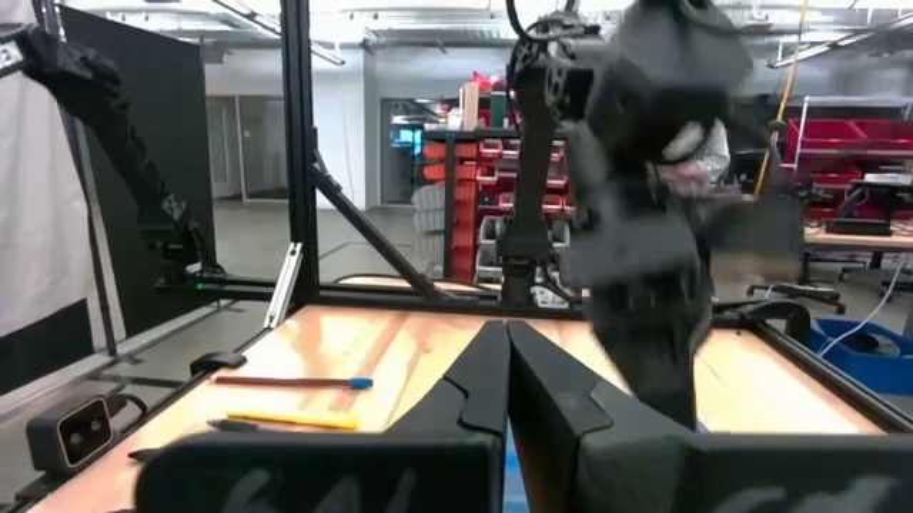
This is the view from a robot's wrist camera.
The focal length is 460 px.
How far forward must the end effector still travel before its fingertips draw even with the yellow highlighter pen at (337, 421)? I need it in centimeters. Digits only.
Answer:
27.3
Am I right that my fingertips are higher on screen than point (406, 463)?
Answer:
yes
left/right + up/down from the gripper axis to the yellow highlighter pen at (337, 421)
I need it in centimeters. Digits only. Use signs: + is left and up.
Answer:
(13.1, -25.3)
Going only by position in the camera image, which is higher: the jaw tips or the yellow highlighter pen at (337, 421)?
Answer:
the jaw tips
